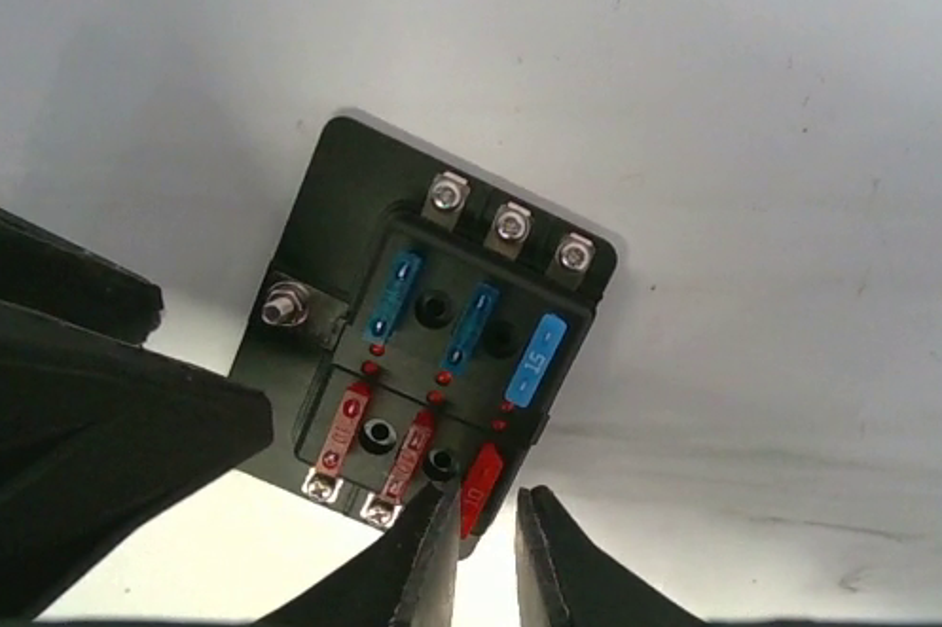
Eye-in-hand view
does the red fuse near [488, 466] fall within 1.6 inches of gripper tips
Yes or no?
yes
